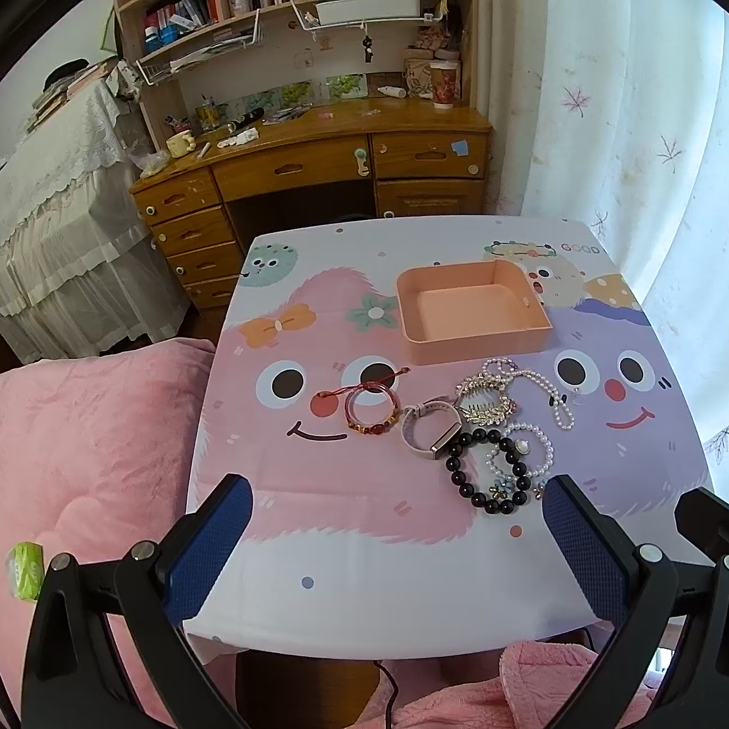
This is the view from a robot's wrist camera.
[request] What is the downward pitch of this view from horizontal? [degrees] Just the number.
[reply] 55
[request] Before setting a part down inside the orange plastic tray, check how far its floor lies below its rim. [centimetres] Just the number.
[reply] 4.4
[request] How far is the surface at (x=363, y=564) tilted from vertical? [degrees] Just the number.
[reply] 90
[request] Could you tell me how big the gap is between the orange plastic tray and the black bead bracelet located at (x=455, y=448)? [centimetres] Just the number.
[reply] 9.3
